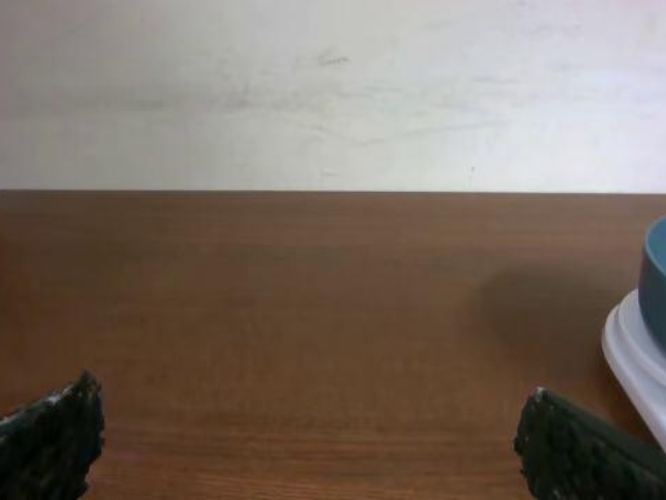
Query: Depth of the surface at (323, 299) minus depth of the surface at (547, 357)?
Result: 6.8 cm.
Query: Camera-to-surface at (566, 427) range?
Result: 8.4 cm.
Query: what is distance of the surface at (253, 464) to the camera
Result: 27.0 cm.
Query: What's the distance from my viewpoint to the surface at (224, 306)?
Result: 40.6 cm.
